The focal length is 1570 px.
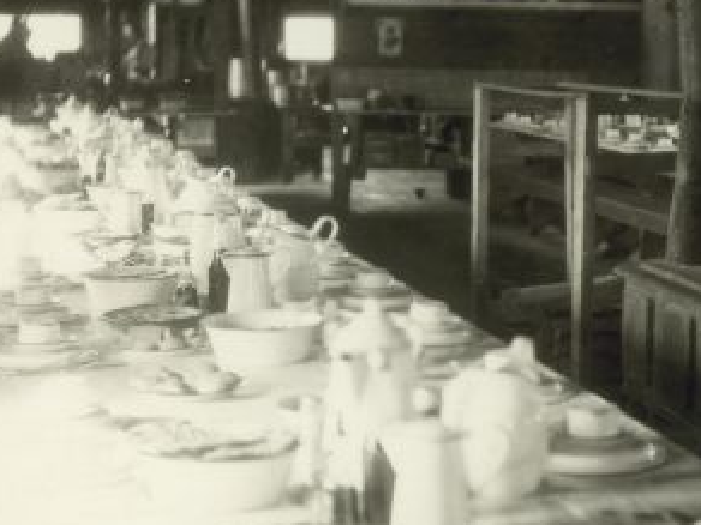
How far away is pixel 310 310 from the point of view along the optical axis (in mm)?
4061

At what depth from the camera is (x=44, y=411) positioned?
11.0ft

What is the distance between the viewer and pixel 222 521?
2511 mm

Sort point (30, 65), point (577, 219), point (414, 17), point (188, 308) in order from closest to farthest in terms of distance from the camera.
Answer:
point (188, 308)
point (577, 219)
point (414, 17)
point (30, 65)

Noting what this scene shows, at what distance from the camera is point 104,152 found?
331 inches

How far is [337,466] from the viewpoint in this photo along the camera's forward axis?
2.46m

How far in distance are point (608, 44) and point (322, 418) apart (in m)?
16.7

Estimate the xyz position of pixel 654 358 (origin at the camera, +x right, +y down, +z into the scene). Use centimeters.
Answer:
(120, 38, 615)

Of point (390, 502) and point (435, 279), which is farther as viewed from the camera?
point (435, 279)

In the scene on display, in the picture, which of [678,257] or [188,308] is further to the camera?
[678,257]

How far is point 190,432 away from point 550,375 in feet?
3.36

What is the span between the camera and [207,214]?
4.74 meters

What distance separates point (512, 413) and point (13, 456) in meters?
1.01

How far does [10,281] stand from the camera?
528 cm

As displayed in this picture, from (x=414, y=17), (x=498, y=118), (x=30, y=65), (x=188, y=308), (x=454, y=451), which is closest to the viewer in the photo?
(x=454, y=451)

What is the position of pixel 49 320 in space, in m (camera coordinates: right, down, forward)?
(-0.79, 0.15, 4.18)

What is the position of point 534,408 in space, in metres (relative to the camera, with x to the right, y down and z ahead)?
(0.30, 0.24, 2.57)

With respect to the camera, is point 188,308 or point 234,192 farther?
point 234,192

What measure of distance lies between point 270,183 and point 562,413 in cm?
1565

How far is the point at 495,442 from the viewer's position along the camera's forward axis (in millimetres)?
2505

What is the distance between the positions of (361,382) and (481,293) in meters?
5.36

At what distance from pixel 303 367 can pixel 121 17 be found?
22993 mm

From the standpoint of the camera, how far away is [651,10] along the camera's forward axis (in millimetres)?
18154
